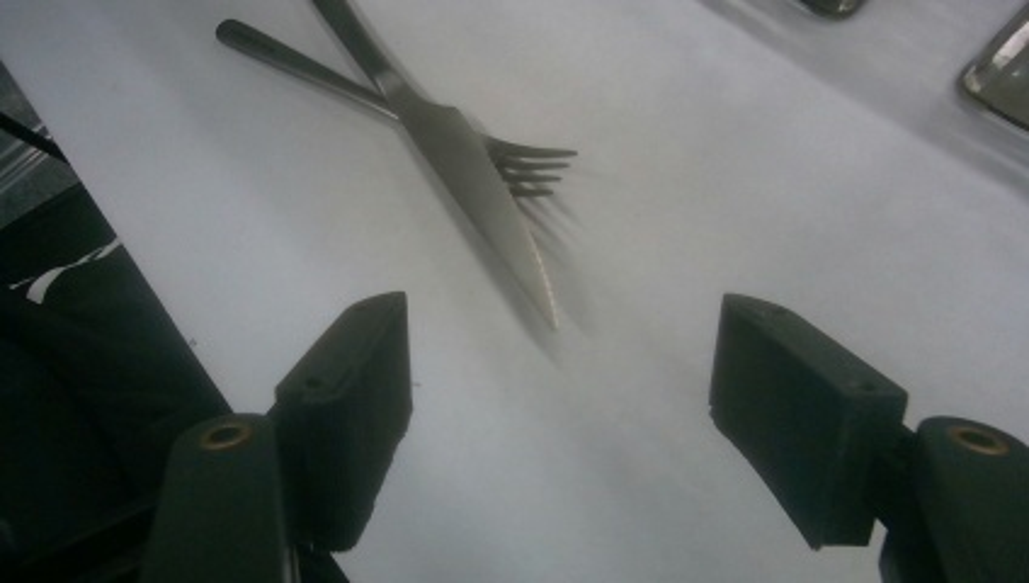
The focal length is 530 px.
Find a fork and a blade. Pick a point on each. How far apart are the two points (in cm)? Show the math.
Fork: pixel (520, 161), depth ≈ 20.4 cm
Blade: pixel (447, 142), depth ≈ 19.7 cm
Offset across the image ≈ 2.8 cm
Depth offset = 20.4 − 19.7 = 0.7 cm
Straight-line distance = √(offset across the image² + depth offset²) = √(2.8² + 0.7²) = 2.9 cm
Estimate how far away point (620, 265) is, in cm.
18.6
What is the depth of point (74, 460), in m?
0.220
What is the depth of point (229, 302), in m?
0.202
